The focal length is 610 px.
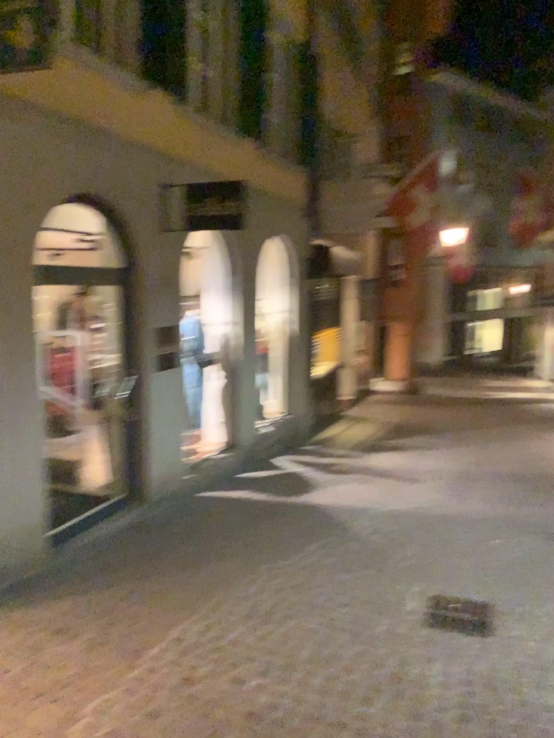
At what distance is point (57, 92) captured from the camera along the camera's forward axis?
13.3 ft

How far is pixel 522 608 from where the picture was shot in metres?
3.84

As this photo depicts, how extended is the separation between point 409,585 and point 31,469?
265 cm

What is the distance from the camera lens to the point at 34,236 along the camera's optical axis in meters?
4.00

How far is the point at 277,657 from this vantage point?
3.14 metres

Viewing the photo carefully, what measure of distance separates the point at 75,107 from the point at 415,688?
13.4ft

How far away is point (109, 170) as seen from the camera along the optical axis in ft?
15.6

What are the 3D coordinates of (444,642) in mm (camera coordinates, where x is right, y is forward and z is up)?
(928, 3371, -1553)

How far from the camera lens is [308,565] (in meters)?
4.47

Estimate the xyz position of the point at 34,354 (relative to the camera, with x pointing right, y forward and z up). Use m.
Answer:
(-1.59, 4.03, 0.04)

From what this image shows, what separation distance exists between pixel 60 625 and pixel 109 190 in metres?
3.17

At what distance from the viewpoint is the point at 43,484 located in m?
4.23

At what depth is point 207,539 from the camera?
16.1 feet

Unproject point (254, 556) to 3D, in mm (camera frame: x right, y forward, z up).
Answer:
(-164, 4594, -1468)

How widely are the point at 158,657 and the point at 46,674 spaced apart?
20.9 inches

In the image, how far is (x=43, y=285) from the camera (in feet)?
14.1

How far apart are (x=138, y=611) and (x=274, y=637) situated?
83cm
